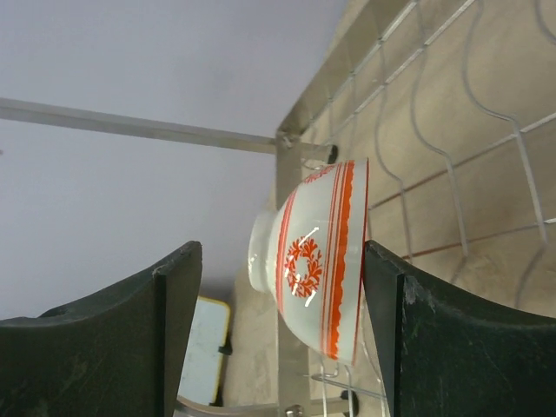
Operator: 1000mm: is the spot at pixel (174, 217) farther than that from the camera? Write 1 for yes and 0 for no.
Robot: 0
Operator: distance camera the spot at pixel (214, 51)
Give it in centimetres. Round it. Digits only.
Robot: 43
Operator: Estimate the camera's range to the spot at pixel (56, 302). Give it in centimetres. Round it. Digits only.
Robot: 77
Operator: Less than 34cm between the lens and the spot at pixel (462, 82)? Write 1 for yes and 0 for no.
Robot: 1
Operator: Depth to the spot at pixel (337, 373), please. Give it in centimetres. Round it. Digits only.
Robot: 35
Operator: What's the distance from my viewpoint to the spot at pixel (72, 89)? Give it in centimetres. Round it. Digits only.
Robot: 45
